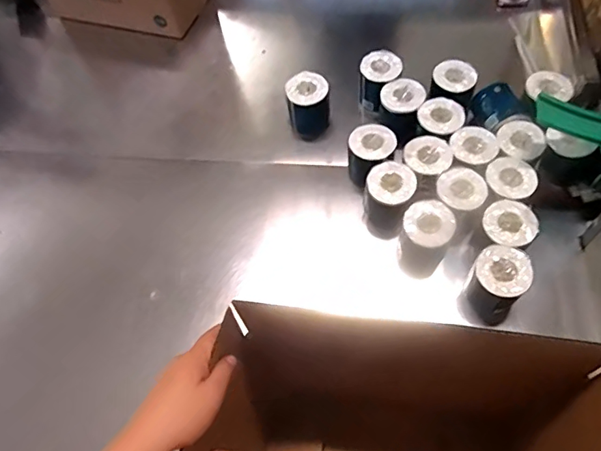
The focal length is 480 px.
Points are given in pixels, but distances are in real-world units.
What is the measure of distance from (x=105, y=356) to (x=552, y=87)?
3.389 ft

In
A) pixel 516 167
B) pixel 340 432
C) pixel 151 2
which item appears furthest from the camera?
pixel 151 2

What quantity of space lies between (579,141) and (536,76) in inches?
7.18

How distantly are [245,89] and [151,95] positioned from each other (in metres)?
0.23

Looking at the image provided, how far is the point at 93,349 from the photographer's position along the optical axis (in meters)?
0.94

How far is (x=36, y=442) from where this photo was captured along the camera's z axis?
0.86m

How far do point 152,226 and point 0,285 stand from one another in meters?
0.33

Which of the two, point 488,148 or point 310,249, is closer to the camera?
point 488,148

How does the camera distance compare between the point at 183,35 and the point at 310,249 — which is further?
the point at 183,35

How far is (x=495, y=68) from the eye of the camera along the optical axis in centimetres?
145.1

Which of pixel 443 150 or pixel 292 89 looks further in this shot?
pixel 292 89

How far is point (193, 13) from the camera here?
127.7 centimetres

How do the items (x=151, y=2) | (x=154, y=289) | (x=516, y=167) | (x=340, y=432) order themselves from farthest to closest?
1. (x=151, y=2)
2. (x=154, y=289)
3. (x=516, y=167)
4. (x=340, y=432)

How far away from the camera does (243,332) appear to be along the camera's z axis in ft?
1.88

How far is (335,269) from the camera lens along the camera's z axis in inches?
39.73

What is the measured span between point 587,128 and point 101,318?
977mm

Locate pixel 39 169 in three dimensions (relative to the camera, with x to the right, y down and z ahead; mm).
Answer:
(-605, -129, 1131)

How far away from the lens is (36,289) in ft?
3.31

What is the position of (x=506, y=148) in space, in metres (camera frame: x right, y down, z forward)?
(0.395, -0.147, 0.900)

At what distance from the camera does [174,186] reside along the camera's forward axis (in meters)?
1.06

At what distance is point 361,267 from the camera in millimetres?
1006

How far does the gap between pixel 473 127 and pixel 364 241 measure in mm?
318

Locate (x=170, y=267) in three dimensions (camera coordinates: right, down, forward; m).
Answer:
(-0.266, 0.086, 0.992)
